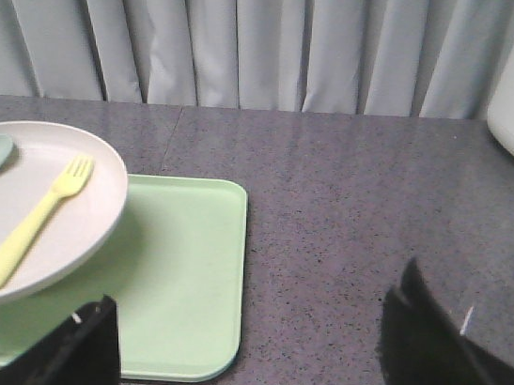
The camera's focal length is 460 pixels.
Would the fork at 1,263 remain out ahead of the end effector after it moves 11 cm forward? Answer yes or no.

Yes

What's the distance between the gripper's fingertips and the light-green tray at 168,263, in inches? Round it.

~13 in

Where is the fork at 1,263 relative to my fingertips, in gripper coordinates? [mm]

192 mm left / 103 mm down / 233 mm forward

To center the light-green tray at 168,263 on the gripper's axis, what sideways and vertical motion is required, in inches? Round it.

3 in left / 5 in down

